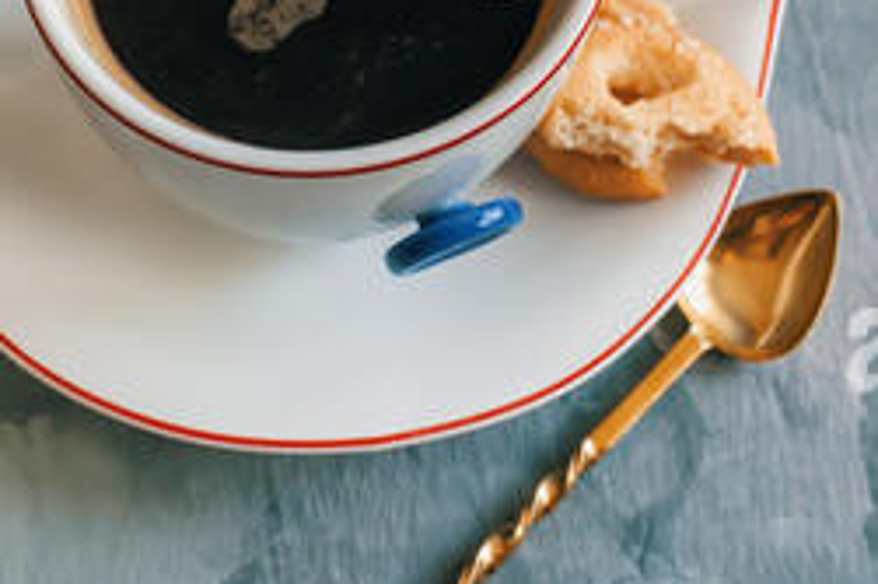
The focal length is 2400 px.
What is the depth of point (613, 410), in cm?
38.6
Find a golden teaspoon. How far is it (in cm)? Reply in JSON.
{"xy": [725, 319], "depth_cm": 39.4}
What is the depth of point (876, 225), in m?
0.41
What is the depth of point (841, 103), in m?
0.43
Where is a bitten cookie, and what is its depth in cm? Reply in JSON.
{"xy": [648, 106], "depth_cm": 37.5}
